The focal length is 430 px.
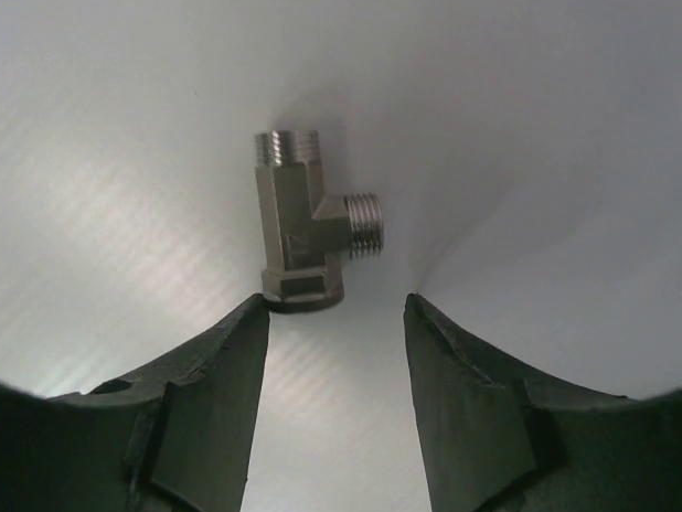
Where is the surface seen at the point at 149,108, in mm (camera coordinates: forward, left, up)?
(135, 60, 46)

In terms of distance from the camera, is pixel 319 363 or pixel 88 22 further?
pixel 319 363

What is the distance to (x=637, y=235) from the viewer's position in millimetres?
154

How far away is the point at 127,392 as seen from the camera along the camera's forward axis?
0.229 ft

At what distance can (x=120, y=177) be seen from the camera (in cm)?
14.0

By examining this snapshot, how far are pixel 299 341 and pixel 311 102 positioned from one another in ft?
0.28

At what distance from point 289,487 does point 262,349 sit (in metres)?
0.08

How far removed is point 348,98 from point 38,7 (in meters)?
0.10

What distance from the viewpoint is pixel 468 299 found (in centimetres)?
15.8

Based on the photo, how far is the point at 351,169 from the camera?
143 millimetres

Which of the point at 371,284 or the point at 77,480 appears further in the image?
the point at 371,284

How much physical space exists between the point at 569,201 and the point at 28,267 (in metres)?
0.19

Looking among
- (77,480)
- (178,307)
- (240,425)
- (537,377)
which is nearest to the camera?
(77,480)

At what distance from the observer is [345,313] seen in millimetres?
157

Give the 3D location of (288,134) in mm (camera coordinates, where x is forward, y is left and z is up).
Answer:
(126, 15, 36)

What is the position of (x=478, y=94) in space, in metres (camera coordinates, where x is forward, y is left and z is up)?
(0.138, -0.044, 0.052)

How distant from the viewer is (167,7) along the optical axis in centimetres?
12.7

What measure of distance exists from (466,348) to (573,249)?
84 mm

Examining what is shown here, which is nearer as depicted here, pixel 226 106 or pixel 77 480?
pixel 77 480

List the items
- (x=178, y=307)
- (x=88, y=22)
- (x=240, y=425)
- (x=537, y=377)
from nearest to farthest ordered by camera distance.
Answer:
(x=537, y=377), (x=240, y=425), (x=88, y=22), (x=178, y=307)

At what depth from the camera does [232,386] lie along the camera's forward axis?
0.319ft

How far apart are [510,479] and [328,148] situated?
0.11 meters

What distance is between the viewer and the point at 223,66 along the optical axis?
0.434 ft
